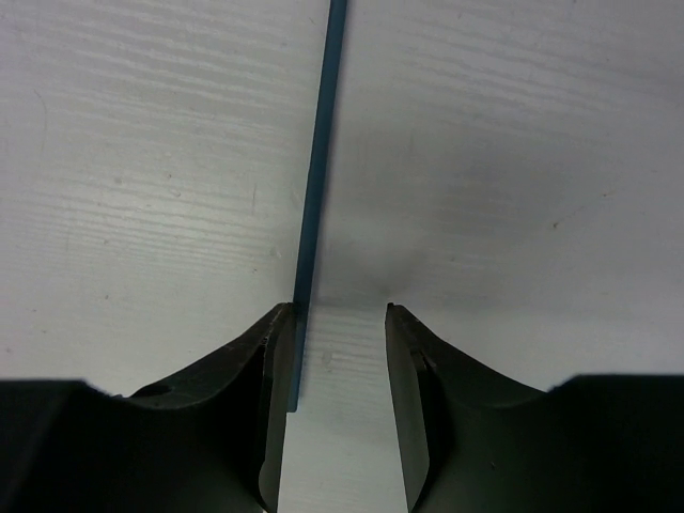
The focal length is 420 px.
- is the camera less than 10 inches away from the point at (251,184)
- yep
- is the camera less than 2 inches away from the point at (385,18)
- nope
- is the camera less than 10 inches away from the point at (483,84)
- yep
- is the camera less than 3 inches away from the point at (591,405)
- yep
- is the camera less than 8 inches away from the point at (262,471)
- yep
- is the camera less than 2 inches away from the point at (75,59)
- nope
